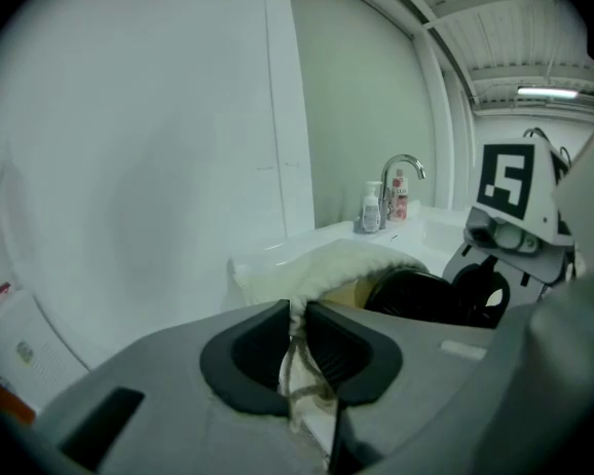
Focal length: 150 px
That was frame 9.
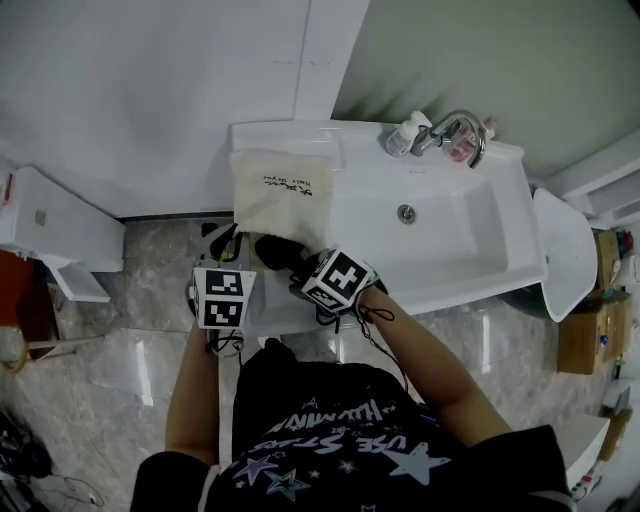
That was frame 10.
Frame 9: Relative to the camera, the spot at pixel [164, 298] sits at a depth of 327mm.
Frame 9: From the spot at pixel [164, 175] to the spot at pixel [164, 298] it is 311mm.
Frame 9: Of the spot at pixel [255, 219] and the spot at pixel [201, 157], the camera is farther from the spot at pixel [255, 219].
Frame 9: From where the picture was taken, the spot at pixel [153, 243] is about 287mm away.
